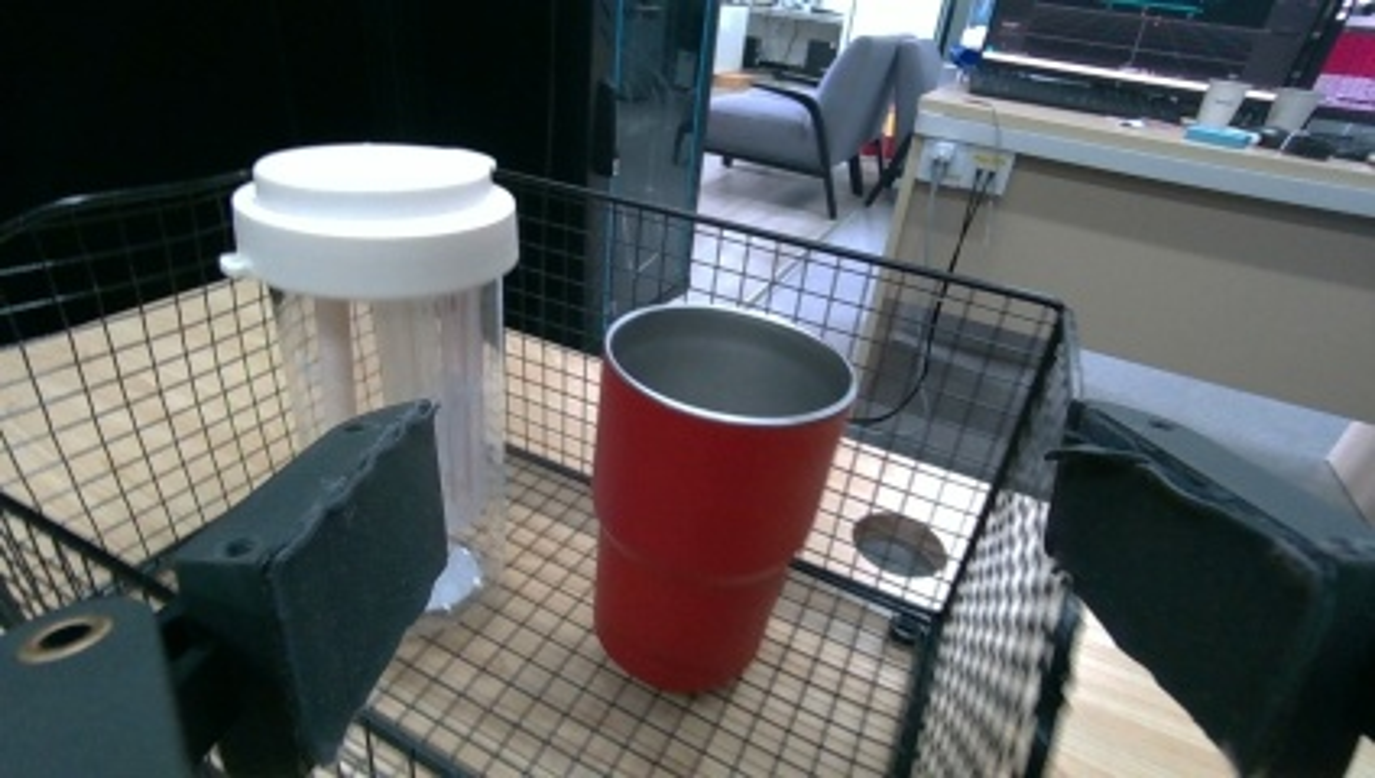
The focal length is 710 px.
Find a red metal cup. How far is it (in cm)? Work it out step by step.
Position in the image: (728, 390)
Endpoints: (631, 671), (747, 314)
Size in pixels = √((747 - 631)² + (671 - 314)²) = 375 px
Real size ≈ 14.4 cm
Depth = focal length · real size / size in pixels = 710 · 14.4 / 375 = 27.3 cm
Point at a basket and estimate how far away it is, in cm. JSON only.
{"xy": [903, 675], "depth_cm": 29.9}
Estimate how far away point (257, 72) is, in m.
1.188
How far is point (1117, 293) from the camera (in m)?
1.345
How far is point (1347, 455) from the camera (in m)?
1.717
